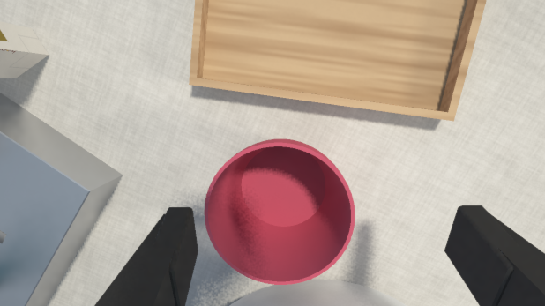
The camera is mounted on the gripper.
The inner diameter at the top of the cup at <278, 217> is 55 mm.
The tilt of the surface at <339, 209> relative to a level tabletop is 82°.
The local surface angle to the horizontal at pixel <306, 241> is 79°.
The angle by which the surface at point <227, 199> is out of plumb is 10°.
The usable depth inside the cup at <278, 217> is 43 mm.
